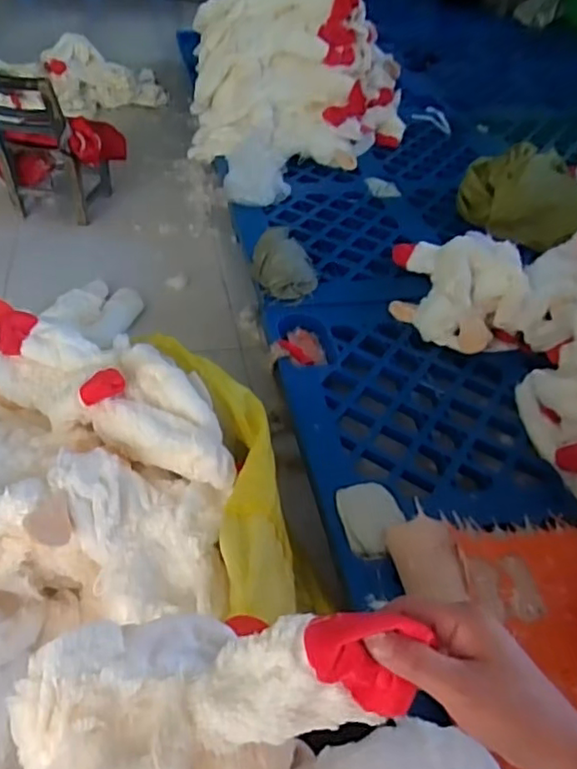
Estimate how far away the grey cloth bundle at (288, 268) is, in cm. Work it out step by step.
Endpoints: (284, 226), (284, 301)
Physical size ≈ 18.1 cm
Size in the image = 301 - 226 = 75 px
Focal length ≈ 620 px
Distance from the camera = focal length * physical size / size in the image = 620 * 18.1 / 75 = 149.6 cm
